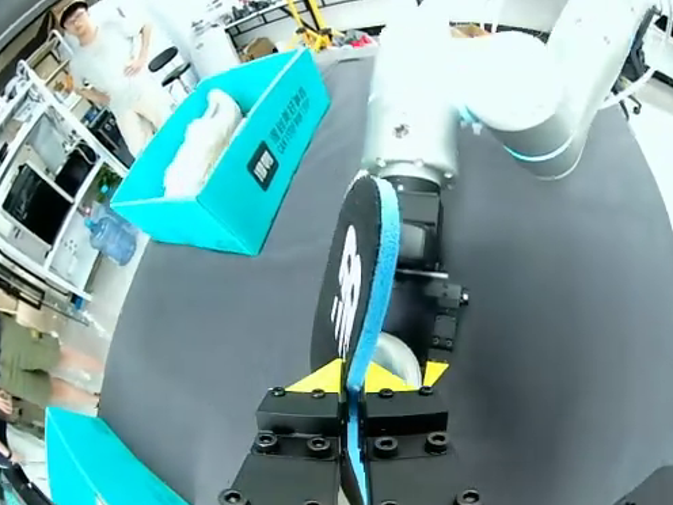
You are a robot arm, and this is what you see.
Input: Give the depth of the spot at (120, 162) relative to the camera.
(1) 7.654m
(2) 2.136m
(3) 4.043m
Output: 2
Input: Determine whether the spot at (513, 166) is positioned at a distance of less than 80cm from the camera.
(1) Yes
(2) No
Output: 1
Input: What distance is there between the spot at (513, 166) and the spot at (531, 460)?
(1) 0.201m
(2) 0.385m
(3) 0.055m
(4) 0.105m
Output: 2
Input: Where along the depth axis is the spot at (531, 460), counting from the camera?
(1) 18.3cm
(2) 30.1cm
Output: 1
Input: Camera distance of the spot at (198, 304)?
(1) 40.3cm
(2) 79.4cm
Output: 1
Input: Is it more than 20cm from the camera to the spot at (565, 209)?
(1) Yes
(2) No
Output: 1
